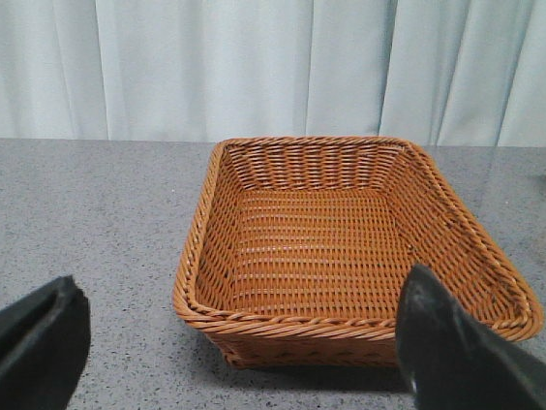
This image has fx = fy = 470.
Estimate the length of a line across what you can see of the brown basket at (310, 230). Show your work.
True size ≈ 24.2 cm
Opposite edges: (183, 253), (499, 249)
Size in pixels = sqrt((499 - 183)^2 + (253 - 249)^2) = 316 px
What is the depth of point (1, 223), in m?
0.530
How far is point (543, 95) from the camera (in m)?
0.718
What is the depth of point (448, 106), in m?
0.731
